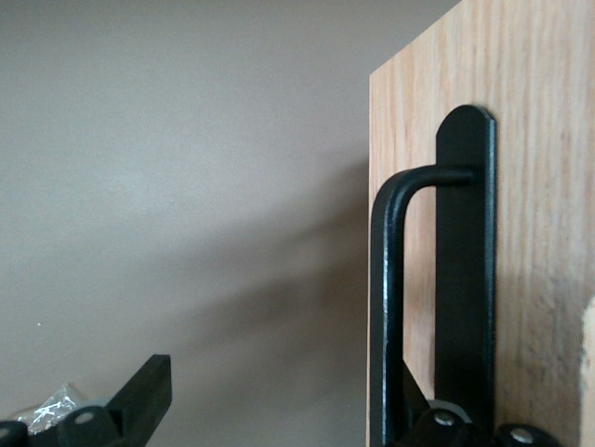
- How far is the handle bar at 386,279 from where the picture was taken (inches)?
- The camera is 4.4 in from the handle bar at 386,279.
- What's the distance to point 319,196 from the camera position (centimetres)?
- Somewhere near 37.2 cm.
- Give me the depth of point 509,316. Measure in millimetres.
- Point 509,316 sits about 118 mm away.
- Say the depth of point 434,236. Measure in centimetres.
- It's about 15.0 cm away.
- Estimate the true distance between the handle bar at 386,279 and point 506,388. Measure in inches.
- 2.2 in or so.
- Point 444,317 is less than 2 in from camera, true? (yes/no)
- No
